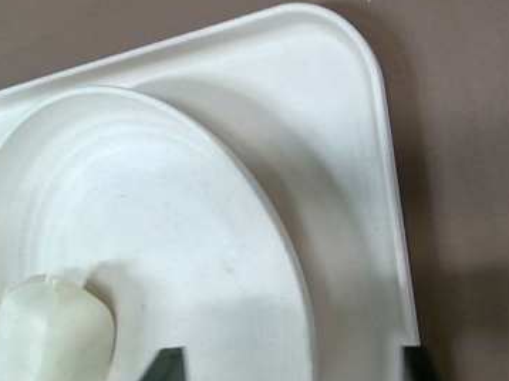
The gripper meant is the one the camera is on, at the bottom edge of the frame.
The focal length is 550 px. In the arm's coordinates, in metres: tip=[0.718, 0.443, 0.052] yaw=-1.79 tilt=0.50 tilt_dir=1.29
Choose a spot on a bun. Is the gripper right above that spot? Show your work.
Bun: pixel (50, 351)
Where the gripper would land: (359, 320)
Offset right in the image ≈ -0.126 m
Offset up in the image ≈ -0.022 m
Image right, in the arm's axes = (cos(yaw), sin(yaw)) = (cos(-1.79), sin(-1.79)) = (-0.217, -0.976)
Image up, in the arm's axes = (-sin(yaw), cos(yaw)) = (0.976, -0.217)
Move = offset right * image right + offset up * image up = -0.126 * (-0.217, -0.976) + (-0.022) * (0.976, -0.217) = (0.006, 0.128) m
Target = tip + move = (0.718, 0.443) + (0.006, 0.128) = (0.724, 0.571) m
Distance to move = sqrt(0.006^2 + 0.128^2) = 0.128 m
Lined up (within 0.02 m)? 0.128 >= 0.02, so no
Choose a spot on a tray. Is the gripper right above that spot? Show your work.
Tray: pixel (326, 98)
Where the gripper would land: (359, 320)
Offset right in the image ≈ -0.012 m
Offset up in the image ≈ 0.081 m
Image right, in the arm's axes = (cos(yaw), sin(yaw)) = (cos(-1.79), sin(-1.79)) = (-0.217, -0.976)
Image up, in the arm's axes = (-sin(yaw), cos(yaw)) = (0.976, -0.217)
Move = offset right * image right + offset up * image up = -0.012 * (-0.217, -0.976) + 0.081 * (0.976, -0.217) = (0.082, -0.006) m
Target = tip + move = (0.718, 0.443) + (0.082, -0.006) = (0.800, 0.437) m
Distance to move = sqrt(0.082^2 + (-0.006)^2) = 0.082 m
Lined up (within 0.02 m)? 0.082 >= 0.02, so no
